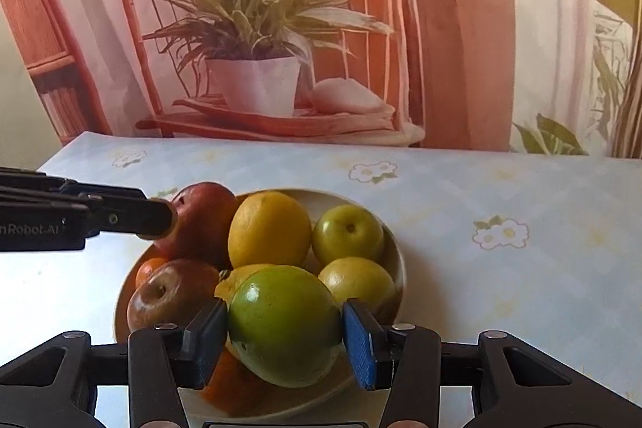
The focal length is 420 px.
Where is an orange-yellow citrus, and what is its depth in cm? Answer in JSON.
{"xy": [269, 229], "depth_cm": 26.2}
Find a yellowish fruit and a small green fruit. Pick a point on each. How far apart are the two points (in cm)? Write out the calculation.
Yellowish fruit: at (358, 280), depth ≈ 22.8 cm
Small green fruit: at (348, 233), depth ≈ 26.3 cm
Offset across the image ≈ 2.4 cm
Depth offset = 26.3 − 22.8 = 3.5 cm
Straight-line distance = √(offset across the image² + depth offset²) = √(2.4² + 3.5²) = 4.2 cm
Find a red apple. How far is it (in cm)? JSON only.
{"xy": [202, 219], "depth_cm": 28.6}
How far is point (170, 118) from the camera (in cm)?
66.4
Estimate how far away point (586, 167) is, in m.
0.329
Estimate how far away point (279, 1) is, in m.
0.454
